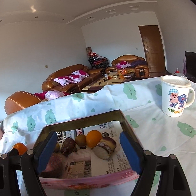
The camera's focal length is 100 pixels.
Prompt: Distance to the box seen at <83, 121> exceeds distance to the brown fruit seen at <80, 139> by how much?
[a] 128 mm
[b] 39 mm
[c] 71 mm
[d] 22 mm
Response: b

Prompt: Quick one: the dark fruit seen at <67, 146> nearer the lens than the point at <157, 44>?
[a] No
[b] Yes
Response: b

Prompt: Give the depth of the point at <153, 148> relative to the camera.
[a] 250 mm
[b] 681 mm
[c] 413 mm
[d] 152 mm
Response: d

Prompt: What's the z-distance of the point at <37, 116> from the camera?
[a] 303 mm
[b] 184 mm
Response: a

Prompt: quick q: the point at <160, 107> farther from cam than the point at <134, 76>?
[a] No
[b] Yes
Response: a

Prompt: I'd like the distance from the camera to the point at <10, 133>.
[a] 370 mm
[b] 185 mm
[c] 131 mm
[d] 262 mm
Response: d

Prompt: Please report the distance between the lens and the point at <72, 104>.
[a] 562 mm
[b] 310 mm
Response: b

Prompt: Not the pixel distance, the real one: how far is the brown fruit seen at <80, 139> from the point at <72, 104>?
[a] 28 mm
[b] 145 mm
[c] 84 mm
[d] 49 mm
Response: b

